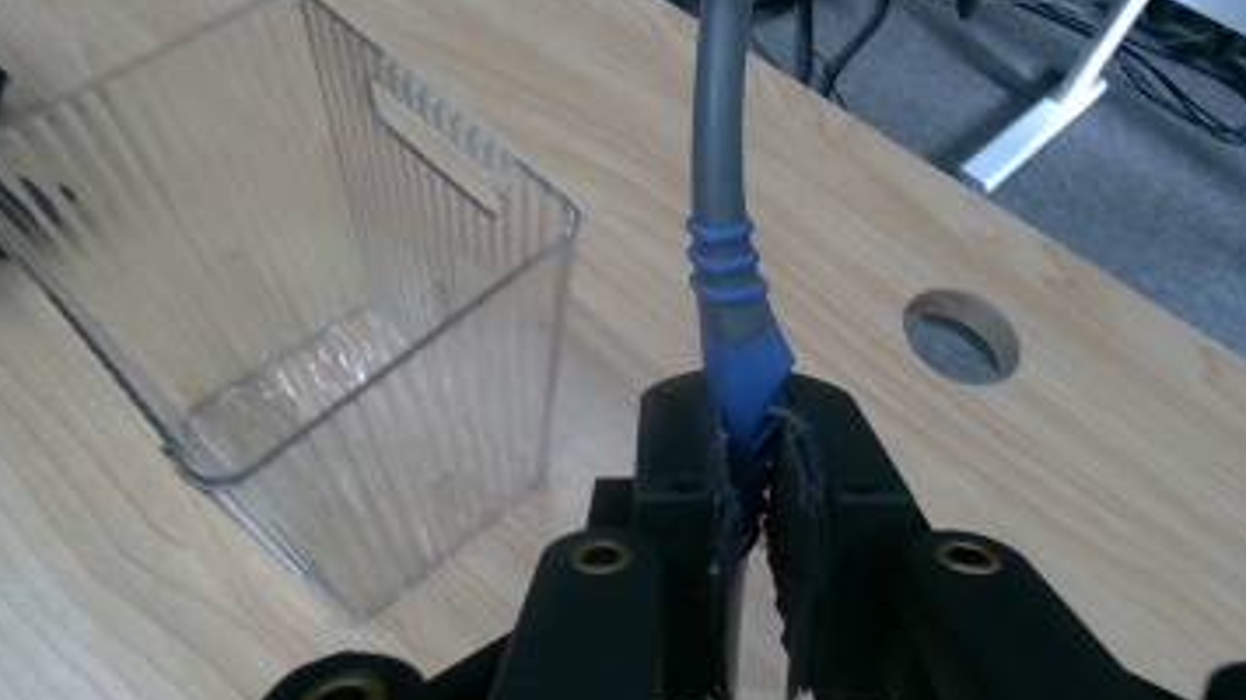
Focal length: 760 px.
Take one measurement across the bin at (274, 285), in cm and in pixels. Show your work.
Physical size ≈ 14.9 cm
Edge pixels: (146, 57), (514, 502)
Apparent size = sqrt((514 - 146)^2 + (502 - 57)^2) = 577 px
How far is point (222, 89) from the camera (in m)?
0.194
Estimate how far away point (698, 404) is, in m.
0.098
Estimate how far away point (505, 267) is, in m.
0.198
